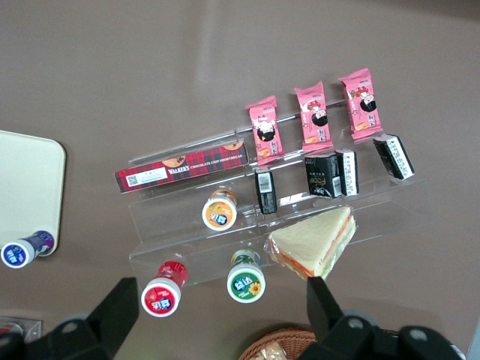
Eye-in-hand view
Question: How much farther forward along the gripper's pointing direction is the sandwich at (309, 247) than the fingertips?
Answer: around 24.4 centimeters

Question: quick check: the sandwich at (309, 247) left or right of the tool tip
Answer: right

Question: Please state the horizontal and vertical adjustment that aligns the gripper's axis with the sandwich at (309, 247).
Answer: right by 10.1 centimeters and down by 7.2 centimeters

